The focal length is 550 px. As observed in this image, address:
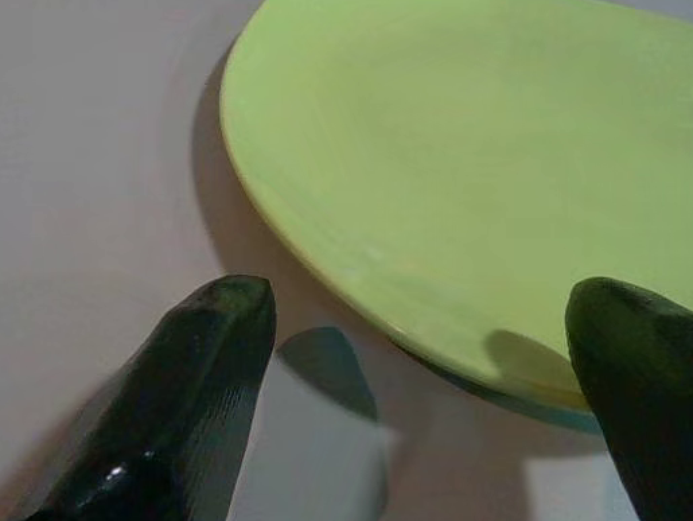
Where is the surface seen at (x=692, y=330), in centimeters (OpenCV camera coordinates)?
(4.7, 1.0, 7.2)

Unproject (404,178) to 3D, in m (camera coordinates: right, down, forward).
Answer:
(0.017, -0.023, 0.155)

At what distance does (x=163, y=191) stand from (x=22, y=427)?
0.069 meters

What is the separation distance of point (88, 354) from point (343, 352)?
0.054 meters

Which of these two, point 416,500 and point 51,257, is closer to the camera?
point 416,500

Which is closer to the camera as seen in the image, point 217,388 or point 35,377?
point 217,388

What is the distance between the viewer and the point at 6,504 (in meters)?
0.101

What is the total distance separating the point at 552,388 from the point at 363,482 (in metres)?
0.040

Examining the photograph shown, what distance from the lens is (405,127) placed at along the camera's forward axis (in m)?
0.175

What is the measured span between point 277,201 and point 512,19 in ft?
0.542

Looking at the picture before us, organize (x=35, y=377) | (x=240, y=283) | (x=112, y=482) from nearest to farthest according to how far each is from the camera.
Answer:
1. (x=112, y=482)
2. (x=240, y=283)
3. (x=35, y=377)

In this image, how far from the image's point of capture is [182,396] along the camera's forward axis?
0.215 ft

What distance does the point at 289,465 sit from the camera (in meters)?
0.106

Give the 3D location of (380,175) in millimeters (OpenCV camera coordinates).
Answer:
(10, -24, 155)

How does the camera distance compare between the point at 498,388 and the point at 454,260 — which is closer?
the point at 498,388

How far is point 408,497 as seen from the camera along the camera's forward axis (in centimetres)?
10.4

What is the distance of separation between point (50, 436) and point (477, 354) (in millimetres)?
84

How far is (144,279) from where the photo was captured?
134 millimetres

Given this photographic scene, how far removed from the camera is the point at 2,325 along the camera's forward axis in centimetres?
12.4

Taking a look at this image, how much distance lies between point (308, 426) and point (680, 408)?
2.69 inches

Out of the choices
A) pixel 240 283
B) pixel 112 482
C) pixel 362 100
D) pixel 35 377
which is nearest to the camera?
pixel 112 482

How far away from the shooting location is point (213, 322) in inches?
3.04

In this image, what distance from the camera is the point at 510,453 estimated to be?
0.361ft
